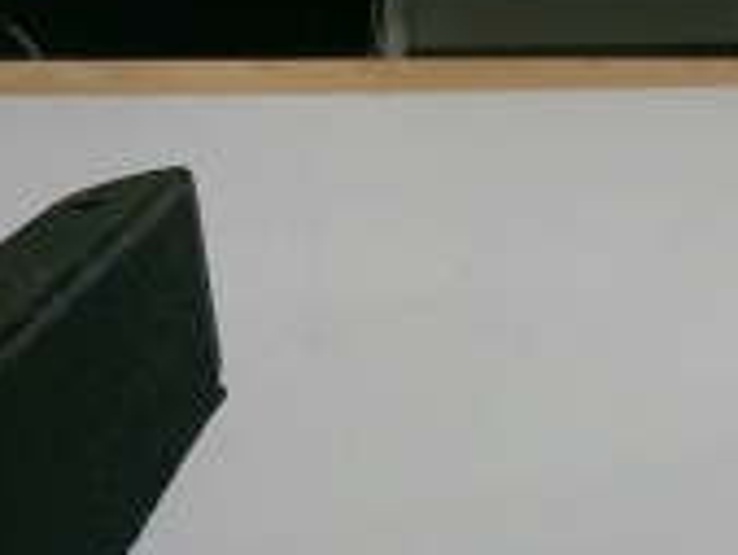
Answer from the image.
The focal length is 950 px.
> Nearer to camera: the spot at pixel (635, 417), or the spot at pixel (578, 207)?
the spot at pixel (635, 417)
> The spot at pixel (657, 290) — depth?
~28.4 cm
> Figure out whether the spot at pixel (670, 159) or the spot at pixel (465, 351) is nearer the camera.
the spot at pixel (465, 351)
